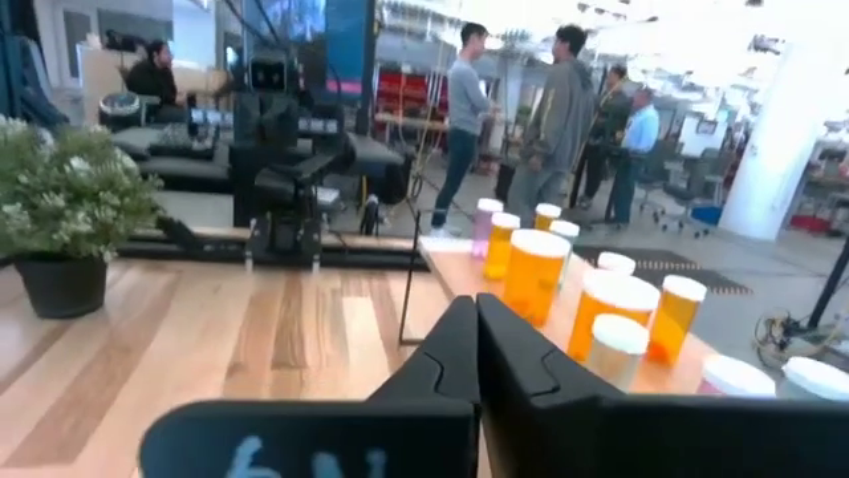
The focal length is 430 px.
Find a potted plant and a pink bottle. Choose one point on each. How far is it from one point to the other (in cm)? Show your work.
Potted plant: pixel (77, 201), depth: about 44.3 cm
Pink bottle: pixel (491, 206), depth: about 45.7 cm
Gap in the image plane: about 43.3 cm
Depth gap = 45.7 - 44.3 = 1.4 cm
Straight-line distance = sqrt(gap in the image plane^2 + depth gap^2) = sqrt(43.3^2 + 1.4^2) = 43.3 cm
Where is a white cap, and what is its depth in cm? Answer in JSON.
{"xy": [730, 373], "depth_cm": 19.1}
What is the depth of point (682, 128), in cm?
462.6
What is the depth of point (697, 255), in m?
4.208
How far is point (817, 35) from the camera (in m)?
4.083
